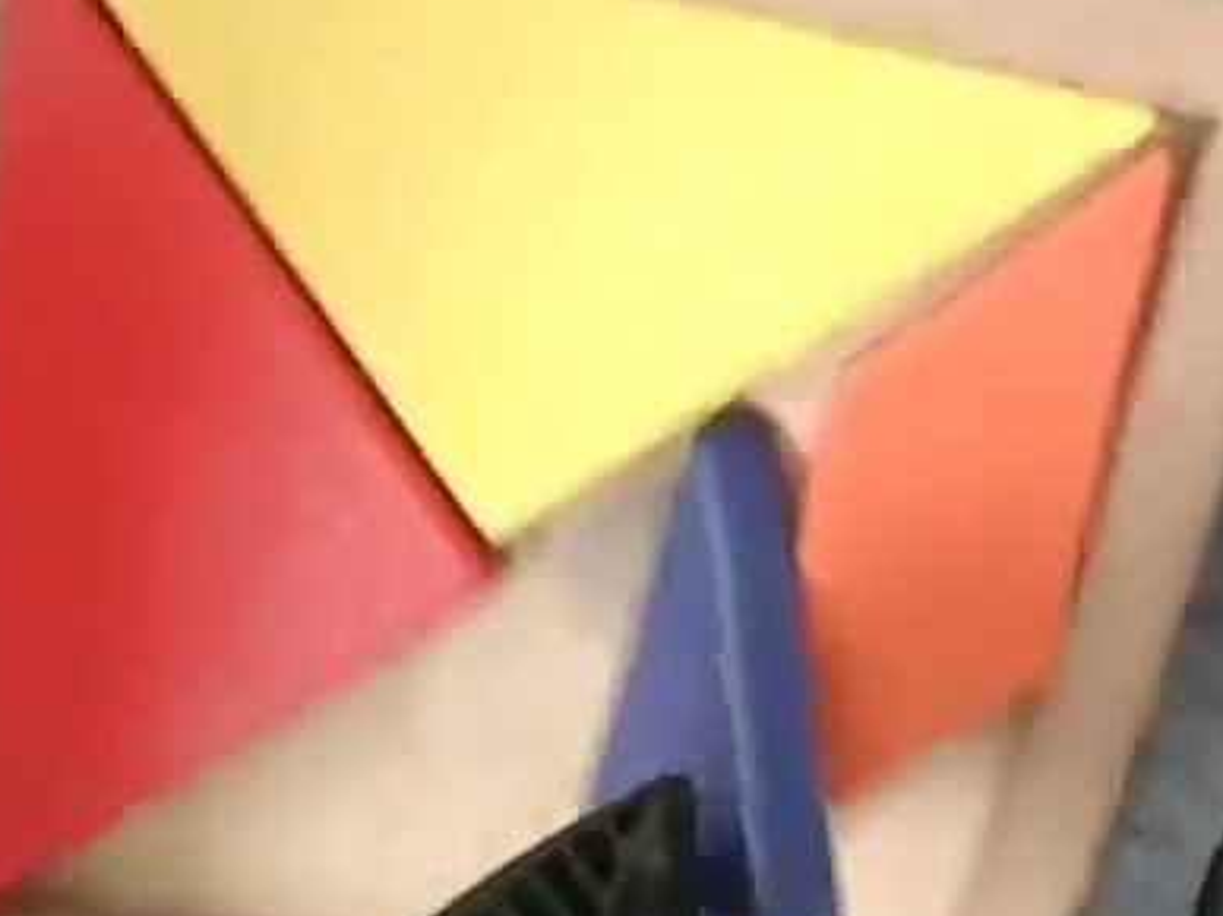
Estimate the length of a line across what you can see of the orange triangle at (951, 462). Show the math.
True size ≈ 2.8 cm
Opposite edges: (814, 428), (1105, 501)
Apparent size = sqrt((1105 - 814)^2 + (501 - 428)^2) = 300 px
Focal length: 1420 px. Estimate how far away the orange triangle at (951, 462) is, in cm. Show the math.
Distance = focal length * true size / apparent size = 1420 * 2.8 / 300 = 13.3 cm
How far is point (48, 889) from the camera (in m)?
0.150
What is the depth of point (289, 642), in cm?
13.4
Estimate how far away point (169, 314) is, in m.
0.126
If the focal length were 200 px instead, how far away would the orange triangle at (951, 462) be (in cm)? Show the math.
Distance = focal length * true size / apparent size = 200 * 2.8 / 300 = 1.9 cm
